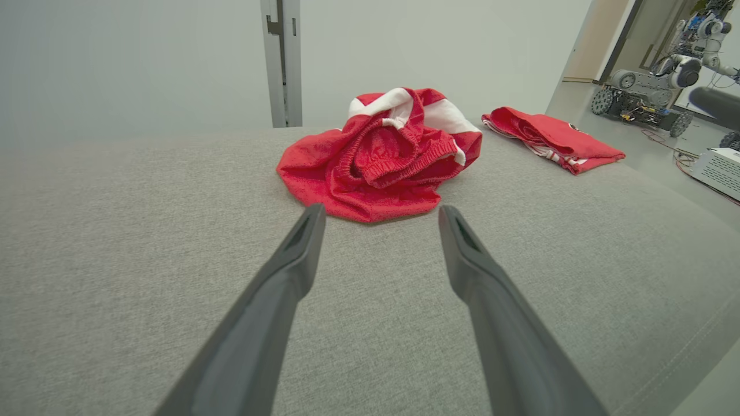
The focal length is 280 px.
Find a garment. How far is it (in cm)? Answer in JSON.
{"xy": [551, 136], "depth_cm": 44.3}
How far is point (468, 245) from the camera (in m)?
0.088
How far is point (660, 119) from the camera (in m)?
2.078
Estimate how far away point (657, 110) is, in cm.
208.5
